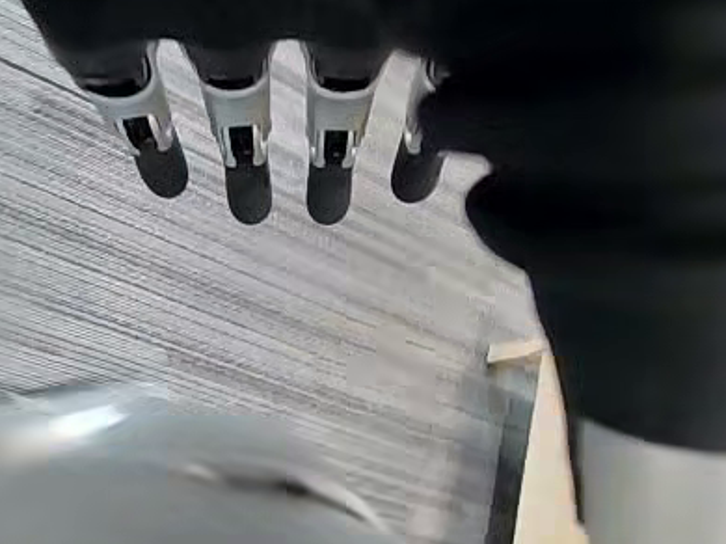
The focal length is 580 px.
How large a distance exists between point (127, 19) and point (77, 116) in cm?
53.6

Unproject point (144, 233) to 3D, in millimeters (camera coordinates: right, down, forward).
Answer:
(-211, -37, 543)

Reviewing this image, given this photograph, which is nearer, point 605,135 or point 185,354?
point 605,135

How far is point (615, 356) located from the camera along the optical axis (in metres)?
0.069

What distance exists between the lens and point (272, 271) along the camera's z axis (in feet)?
1.986

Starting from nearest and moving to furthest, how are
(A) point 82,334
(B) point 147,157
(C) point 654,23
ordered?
1. (C) point 654,23
2. (B) point 147,157
3. (A) point 82,334

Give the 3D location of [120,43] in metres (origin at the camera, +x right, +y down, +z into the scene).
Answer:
(-0.034, -0.032, 0.080)

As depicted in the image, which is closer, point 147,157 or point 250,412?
point 147,157

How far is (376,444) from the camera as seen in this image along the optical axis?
63.8 centimetres

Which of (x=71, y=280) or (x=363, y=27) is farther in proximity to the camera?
(x=71, y=280)

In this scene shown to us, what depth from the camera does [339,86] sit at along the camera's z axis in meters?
0.124

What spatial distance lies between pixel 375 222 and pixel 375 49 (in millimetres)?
603

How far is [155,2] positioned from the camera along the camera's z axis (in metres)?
0.072

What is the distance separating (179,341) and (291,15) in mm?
509

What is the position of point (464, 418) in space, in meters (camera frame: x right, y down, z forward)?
(0.120, 0.177, 0.710)

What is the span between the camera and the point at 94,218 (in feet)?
1.715

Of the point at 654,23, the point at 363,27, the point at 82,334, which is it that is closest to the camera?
the point at 654,23

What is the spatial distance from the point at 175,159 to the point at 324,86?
4.9 centimetres

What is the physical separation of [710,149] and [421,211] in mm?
671

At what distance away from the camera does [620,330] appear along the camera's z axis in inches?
2.63

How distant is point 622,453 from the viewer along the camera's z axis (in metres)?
0.074

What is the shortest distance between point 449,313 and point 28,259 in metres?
0.466

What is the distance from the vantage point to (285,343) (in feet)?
1.968
